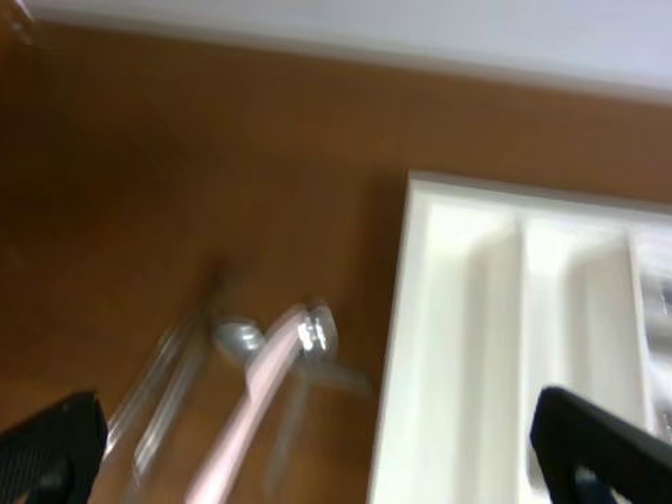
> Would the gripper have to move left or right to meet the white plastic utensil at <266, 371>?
left
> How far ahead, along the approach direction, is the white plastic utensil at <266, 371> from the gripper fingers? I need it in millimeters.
218
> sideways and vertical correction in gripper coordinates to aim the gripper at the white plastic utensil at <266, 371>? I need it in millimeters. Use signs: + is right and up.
[-45, -177]
